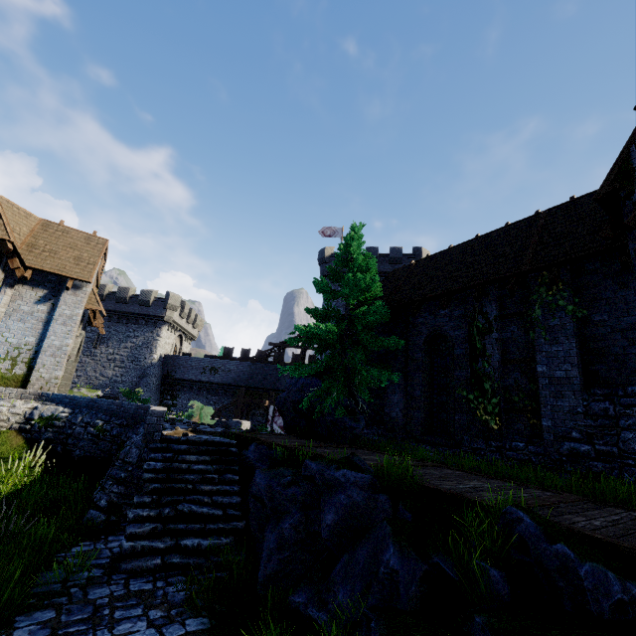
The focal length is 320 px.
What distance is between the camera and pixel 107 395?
109 ft

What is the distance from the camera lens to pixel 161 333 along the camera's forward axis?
35.5 m

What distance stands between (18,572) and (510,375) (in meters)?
11.8

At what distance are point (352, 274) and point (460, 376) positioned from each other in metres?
5.34

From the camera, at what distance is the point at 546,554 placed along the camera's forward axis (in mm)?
2965

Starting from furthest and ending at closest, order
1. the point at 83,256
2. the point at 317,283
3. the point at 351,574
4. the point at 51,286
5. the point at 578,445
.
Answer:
the point at 83,256
the point at 51,286
the point at 317,283
the point at 578,445
the point at 351,574

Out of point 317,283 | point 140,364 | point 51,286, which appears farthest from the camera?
point 140,364

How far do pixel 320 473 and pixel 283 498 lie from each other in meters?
1.18

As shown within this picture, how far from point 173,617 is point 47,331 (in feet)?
49.5

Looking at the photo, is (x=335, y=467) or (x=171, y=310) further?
(x=171, y=310)

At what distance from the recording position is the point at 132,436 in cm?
1013

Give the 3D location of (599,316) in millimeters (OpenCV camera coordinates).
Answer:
(7503, -40, 8469)

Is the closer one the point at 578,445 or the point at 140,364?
the point at 578,445

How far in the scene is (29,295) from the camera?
14609mm

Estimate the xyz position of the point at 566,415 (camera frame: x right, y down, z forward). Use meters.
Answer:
(6.54, 2.57, 8.35)

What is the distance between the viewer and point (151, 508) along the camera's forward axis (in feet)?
21.9

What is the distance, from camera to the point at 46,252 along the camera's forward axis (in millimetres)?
15328

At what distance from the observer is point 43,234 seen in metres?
16.0

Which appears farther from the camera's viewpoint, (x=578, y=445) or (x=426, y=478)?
(x=578, y=445)

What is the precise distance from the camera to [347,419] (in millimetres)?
11125

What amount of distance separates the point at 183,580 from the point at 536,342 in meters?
10.3

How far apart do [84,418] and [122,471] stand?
18.0 feet

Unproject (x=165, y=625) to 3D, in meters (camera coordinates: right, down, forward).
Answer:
(-2.09, 4.22, 4.37)
